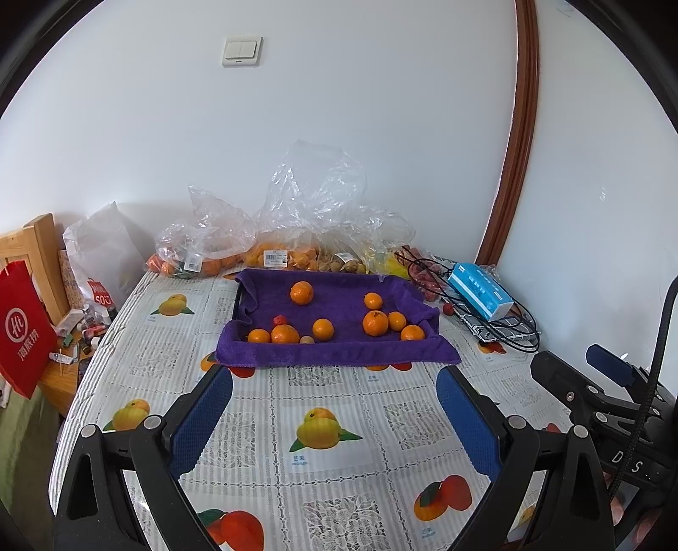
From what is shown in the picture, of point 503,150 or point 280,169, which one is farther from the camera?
point 503,150

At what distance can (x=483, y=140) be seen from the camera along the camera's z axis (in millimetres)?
569

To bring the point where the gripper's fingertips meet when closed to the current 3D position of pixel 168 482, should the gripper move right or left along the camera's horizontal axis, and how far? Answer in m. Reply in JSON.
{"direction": "left", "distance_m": 0.041}

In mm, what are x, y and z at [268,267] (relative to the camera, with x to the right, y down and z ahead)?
(-146, -61, 567)

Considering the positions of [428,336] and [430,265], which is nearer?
[428,336]

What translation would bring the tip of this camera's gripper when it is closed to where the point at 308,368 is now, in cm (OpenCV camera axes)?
(-3.8, 7.2, 23.5)

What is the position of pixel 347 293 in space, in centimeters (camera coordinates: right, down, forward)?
(2.6, -0.2, 53.3)

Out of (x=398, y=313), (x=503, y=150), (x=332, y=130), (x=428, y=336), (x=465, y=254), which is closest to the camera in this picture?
(x=428, y=336)

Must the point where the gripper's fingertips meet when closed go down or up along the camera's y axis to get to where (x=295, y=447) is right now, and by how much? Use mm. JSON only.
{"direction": "down", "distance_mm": 138}

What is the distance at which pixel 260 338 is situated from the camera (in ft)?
1.176

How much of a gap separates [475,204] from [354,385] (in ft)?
2.181

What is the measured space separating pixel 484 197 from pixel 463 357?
53.5 cm

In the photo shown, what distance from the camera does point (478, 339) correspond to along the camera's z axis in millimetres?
474

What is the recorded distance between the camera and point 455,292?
579 millimetres

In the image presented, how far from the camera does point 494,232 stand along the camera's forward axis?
2.306 feet

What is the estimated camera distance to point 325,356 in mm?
361

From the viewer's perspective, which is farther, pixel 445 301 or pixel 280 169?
pixel 445 301

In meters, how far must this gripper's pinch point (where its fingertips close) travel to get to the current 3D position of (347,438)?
0.202

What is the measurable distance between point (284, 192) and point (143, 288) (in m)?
0.352

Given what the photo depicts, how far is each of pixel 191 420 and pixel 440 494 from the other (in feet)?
0.967

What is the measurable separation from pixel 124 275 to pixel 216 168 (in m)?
0.346

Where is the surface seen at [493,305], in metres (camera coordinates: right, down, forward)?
(0.347, 0.024, 0.492)

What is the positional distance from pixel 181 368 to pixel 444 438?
373 millimetres

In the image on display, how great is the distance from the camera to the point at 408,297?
1.642ft

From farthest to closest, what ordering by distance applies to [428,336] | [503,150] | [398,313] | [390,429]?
[503,150]
[398,313]
[428,336]
[390,429]

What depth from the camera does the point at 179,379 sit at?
0.298 metres

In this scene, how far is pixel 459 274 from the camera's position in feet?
1.885
